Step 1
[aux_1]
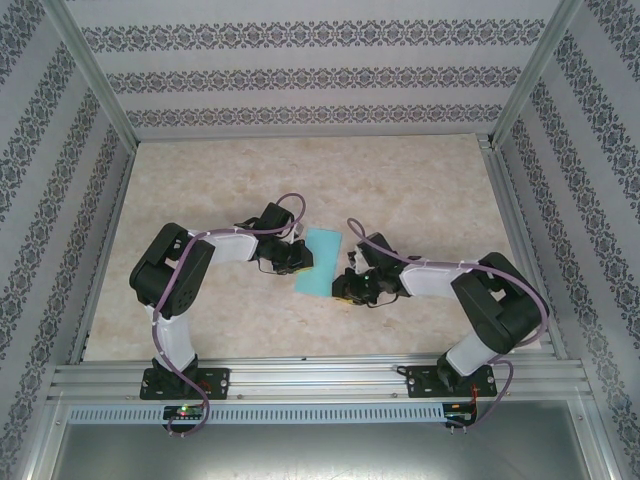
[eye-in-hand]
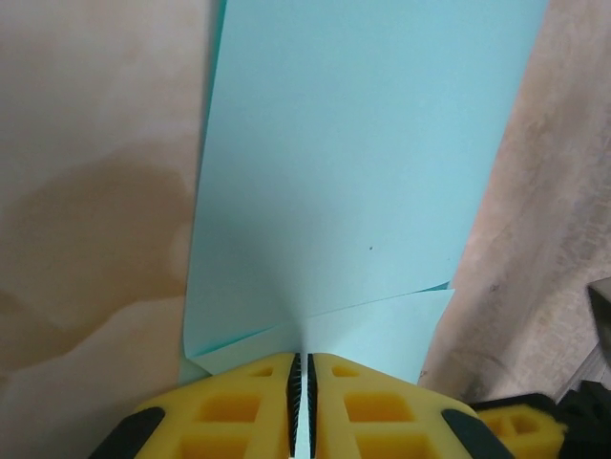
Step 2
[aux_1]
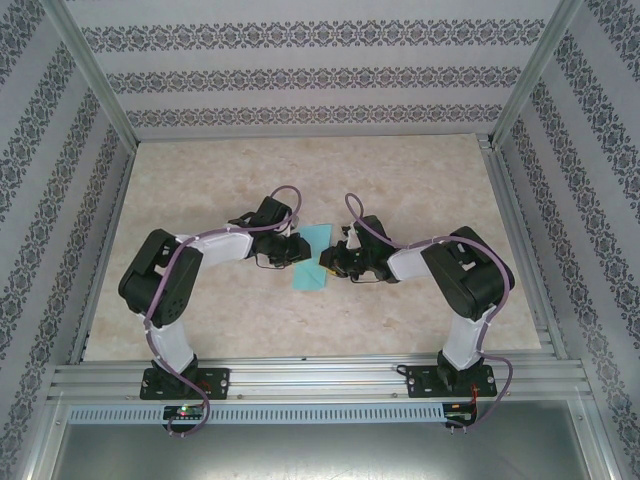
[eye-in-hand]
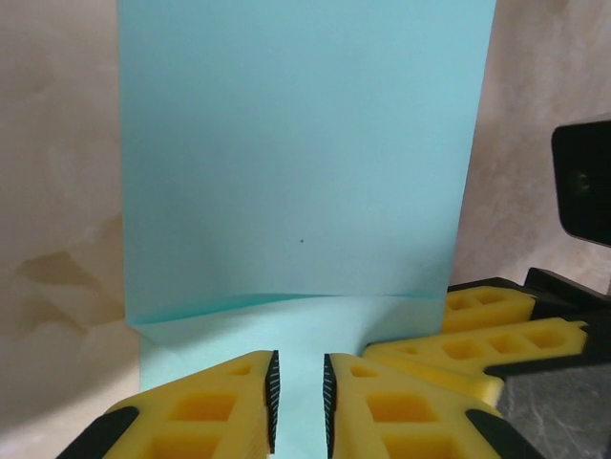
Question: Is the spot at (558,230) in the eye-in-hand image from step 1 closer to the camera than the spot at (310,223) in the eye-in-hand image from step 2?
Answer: no

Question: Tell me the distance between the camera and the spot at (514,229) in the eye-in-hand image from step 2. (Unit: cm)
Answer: 20.4

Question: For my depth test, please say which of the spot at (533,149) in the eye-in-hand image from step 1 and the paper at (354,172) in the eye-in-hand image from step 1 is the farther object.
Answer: spot at (533,149) in the eye-in-hand image from step 1

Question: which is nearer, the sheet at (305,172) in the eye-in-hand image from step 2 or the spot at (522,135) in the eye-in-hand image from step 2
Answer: sheet at (305,172) in the eye-in-hand image from step 2

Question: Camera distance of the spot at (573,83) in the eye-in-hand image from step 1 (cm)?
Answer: 15.2

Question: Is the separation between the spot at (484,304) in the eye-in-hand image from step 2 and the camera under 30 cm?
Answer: yes

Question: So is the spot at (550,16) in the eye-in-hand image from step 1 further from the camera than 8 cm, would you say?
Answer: yes

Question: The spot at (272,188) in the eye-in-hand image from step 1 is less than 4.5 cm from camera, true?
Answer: no

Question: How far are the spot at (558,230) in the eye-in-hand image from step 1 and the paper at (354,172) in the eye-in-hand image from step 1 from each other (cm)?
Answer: 17.4

